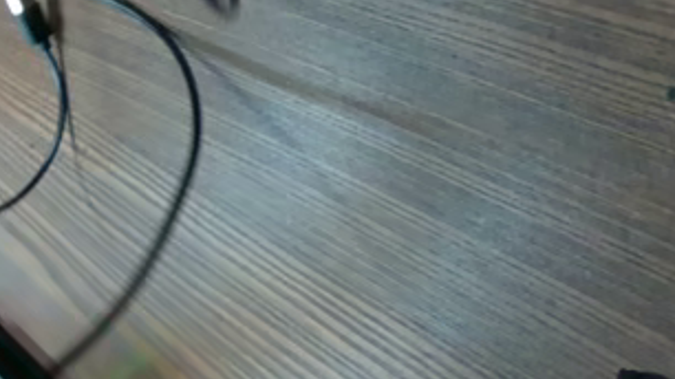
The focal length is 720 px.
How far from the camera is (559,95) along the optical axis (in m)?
0.185

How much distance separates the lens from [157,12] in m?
0.277

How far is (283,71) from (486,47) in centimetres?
7.8

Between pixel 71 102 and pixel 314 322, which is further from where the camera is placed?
pixel 71 102

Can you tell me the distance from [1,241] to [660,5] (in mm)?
442

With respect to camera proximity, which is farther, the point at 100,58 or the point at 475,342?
the point at 100,58

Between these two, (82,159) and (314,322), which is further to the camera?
(82,159)

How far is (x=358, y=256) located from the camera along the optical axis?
0.832 feet

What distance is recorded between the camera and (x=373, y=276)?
0.826ft

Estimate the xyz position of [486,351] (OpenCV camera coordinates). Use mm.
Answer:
(46, 50, 232)

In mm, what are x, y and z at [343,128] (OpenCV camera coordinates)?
(1, -20, 236)

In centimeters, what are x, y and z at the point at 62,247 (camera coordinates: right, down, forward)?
(-16.2, 3.4, 41.2)

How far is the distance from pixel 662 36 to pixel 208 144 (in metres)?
0.175

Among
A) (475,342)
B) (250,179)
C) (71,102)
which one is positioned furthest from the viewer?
(71,102)

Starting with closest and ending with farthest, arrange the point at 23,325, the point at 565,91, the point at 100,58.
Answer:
the point at 565,91, the point at 100,58, the point at 23,325

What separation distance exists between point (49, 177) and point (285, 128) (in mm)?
200

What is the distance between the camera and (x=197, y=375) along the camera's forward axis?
0.360 metres

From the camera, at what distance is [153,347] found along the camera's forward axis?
0.380 meters

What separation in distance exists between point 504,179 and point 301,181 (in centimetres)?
8.0

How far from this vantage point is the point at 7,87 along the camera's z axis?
0.389 m

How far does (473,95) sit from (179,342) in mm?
221

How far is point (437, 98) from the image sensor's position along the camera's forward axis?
208 mm

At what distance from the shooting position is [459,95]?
0.203 m
